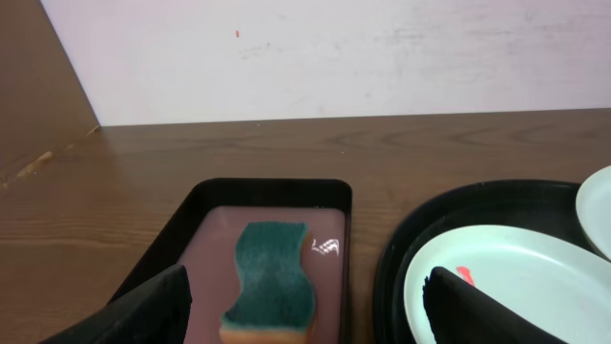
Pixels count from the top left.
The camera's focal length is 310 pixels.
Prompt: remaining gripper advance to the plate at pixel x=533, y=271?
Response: 135 mm

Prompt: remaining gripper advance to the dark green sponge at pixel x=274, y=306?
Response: 99 mm

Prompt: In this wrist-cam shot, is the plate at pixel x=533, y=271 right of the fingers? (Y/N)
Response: Y

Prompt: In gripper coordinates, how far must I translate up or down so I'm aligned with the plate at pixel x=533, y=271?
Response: down 126 mm

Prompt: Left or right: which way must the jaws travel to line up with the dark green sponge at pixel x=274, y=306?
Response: left

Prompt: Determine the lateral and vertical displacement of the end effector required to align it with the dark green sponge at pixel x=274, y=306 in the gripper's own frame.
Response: left 25 mm / down 126 mm

